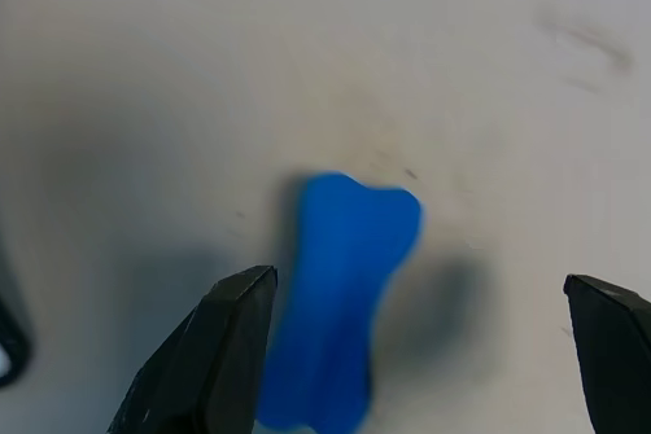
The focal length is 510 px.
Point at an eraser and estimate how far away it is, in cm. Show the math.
Position in the image: (331, 316)
Edge pixels: (300, 425), (363, 184)
Size in pixels = √((363 - 300)² + (425 - 184)²) = 249 px
Real size ≈ 6.4 cm
Distance from the camera = focal length · real size / size in pixels = 510 · 6.4 / 249 = 13.1 cm
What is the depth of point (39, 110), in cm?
15.1
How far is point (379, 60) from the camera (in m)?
0.149
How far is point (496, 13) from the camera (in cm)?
15.0
